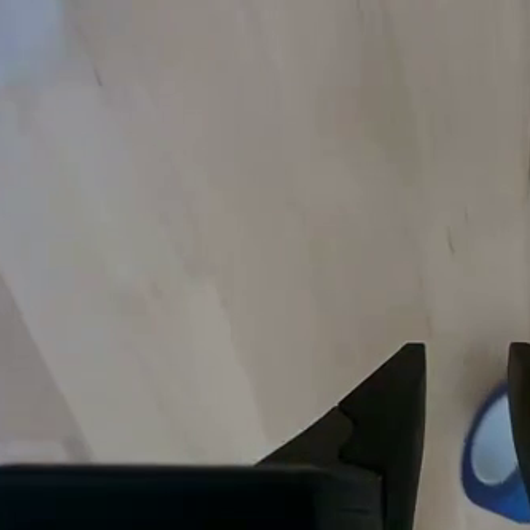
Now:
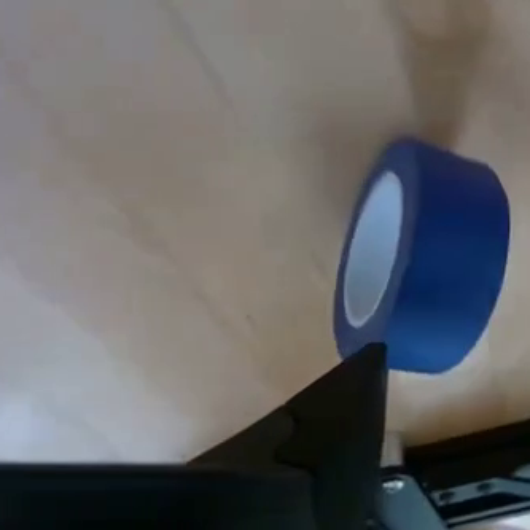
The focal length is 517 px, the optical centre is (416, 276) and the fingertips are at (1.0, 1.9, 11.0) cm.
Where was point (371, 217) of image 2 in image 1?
[489, 435]
